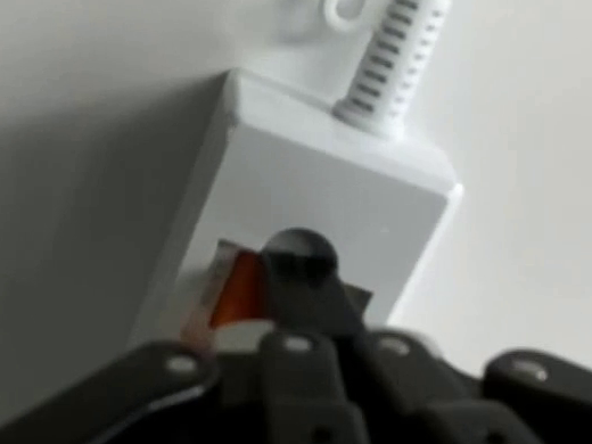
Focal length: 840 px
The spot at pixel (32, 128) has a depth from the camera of 196 mm.
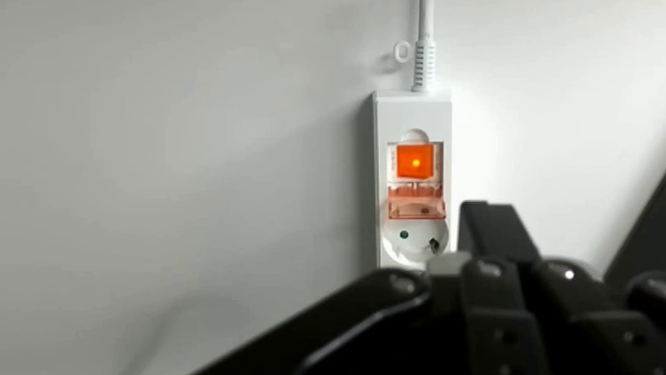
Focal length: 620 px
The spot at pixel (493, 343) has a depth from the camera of 95 mm.
